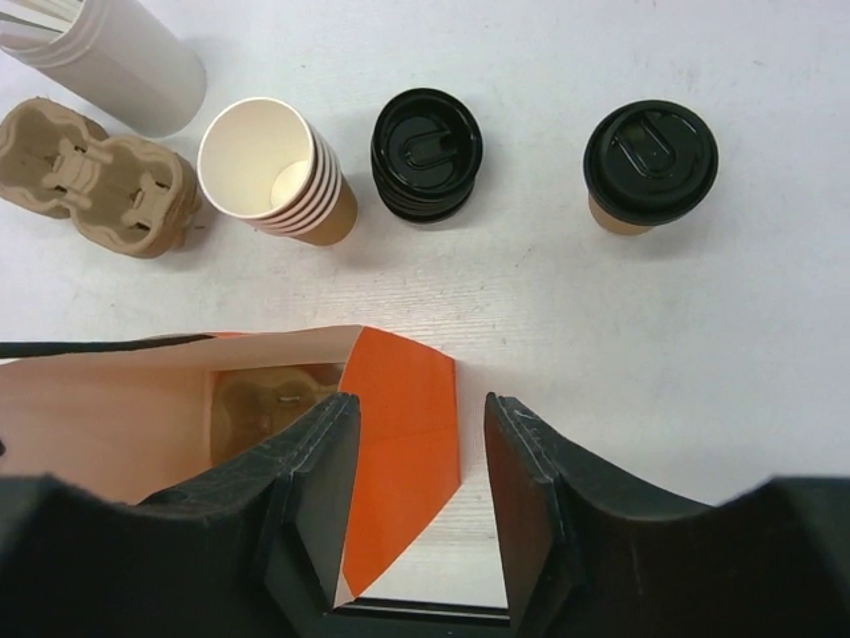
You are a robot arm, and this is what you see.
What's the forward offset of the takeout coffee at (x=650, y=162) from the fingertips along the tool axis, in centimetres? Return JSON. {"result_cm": 22.5}
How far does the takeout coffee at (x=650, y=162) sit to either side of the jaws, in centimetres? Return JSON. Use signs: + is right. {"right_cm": 15.7}
